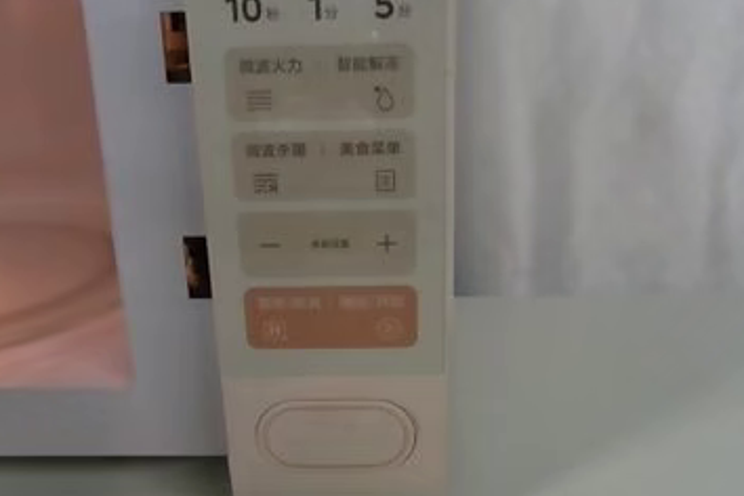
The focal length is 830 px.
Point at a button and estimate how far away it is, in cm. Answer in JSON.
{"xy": [303, 434], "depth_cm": 29.7}
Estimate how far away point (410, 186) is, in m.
0.264
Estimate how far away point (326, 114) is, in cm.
25.7
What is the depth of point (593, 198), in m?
0.585
